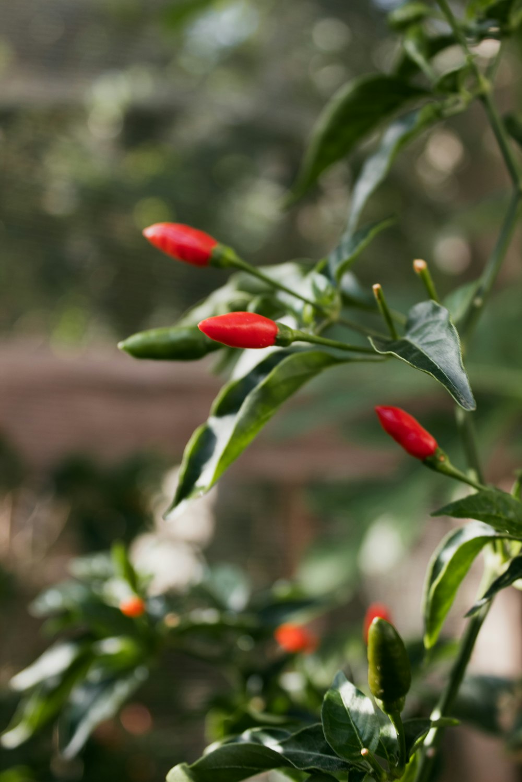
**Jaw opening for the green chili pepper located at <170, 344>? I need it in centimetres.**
About 0.9 cm, judging by the image.

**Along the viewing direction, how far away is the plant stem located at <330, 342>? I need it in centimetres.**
It's about 26.7 cm away.

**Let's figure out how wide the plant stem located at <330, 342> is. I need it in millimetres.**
Something like 2 mm.

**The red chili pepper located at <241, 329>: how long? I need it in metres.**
close to 0.019 m

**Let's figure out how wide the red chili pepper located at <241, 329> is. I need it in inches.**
It measures about 0.3 in.

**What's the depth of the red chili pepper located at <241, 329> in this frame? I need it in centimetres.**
The camera is 25.7 cm from the red chili pepper located at <241, 329>.

